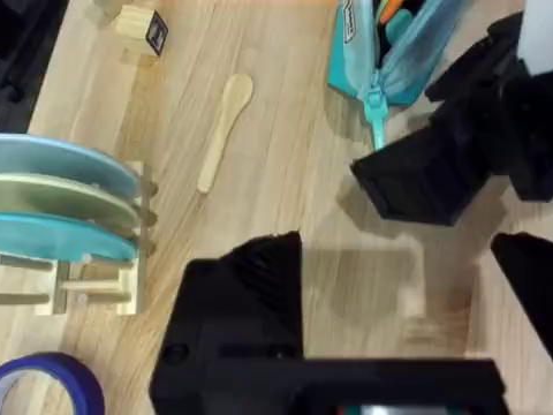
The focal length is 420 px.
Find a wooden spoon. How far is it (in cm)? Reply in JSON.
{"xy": [239, 88], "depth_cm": 37.0}
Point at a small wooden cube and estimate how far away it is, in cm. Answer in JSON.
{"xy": [141, 28], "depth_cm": 36.1}
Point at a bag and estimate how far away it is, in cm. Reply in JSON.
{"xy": [384, 82], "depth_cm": 31.6}
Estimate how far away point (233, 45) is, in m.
0.383
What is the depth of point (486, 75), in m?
0.195
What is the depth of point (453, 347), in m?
0.321
